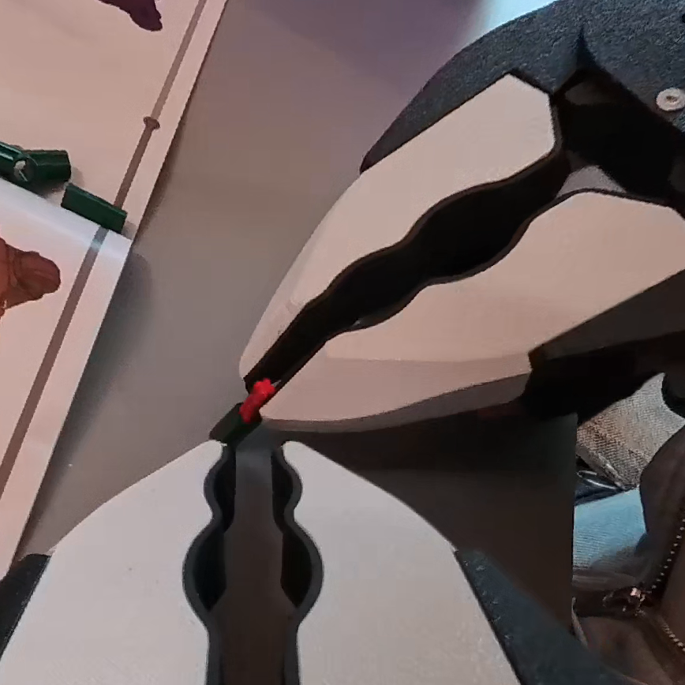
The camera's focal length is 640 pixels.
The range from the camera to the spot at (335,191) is 0.236 meters.
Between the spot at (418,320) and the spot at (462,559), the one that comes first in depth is the spot at (462,559).
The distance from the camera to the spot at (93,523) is 0.093 meters.
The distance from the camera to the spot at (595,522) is 0.228 meters.
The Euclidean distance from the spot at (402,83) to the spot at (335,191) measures 0.082 meters.
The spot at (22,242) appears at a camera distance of 0.144 meters.
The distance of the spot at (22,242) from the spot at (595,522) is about 0.201 meters.
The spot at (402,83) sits 0.294 meters from the camera.
